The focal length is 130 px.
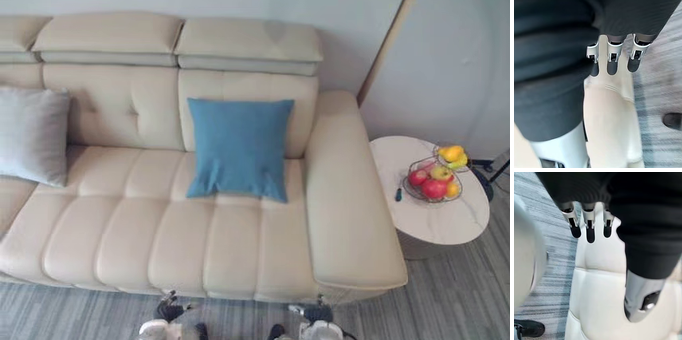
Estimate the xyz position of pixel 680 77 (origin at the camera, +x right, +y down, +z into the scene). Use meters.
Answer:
(0.344, -0.028, 0.531)

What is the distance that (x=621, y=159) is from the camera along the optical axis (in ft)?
0.976

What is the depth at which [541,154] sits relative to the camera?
6.8 cm

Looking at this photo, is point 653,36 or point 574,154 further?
point 653,36

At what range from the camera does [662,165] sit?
1.668ft

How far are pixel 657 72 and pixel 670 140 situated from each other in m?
0.287

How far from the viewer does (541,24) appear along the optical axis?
42 millimetres

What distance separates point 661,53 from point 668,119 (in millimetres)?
295

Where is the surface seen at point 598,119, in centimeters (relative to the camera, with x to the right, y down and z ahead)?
(0.1, 7.8, 28.4)

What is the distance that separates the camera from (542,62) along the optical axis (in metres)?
0.048

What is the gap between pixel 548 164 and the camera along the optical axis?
0.232 ft

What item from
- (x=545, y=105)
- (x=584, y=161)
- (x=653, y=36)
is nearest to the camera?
(x=545, y=105)

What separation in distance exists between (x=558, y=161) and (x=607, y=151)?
0.235 m

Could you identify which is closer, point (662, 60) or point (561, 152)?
point (561, 152)

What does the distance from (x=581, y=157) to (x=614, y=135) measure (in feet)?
0.770

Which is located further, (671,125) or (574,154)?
(671,125)

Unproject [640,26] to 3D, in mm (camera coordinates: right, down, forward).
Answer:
(27, -37, 82)

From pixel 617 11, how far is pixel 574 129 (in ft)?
0.215

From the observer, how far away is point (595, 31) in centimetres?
6.1

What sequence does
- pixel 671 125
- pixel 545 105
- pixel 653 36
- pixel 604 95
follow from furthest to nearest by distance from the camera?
1. pixel 671 125
2. pixel 604 95
3. pixel 653 36
4. pixel 545 105

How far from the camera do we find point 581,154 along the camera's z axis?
0.076 m

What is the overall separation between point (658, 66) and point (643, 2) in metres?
0.582

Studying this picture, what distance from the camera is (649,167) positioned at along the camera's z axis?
528mm
